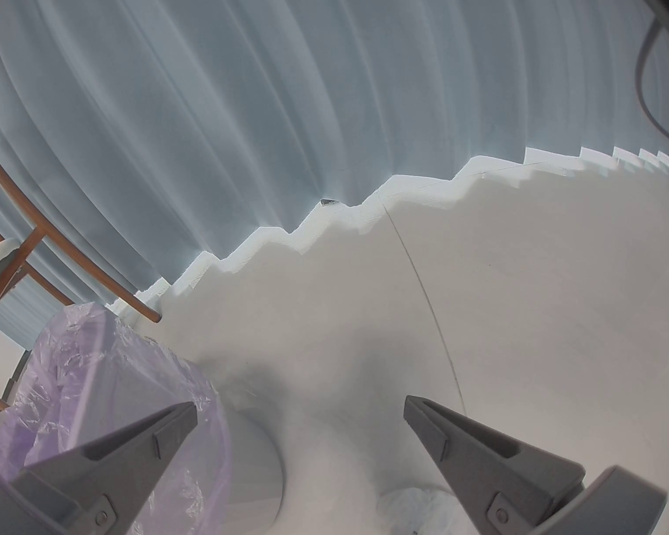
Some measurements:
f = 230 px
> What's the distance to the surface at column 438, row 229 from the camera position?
40.8cm.
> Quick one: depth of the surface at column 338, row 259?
43.3cm.
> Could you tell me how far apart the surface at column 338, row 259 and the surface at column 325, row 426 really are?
28.7cm.
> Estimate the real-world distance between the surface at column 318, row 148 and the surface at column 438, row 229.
28.6cm.
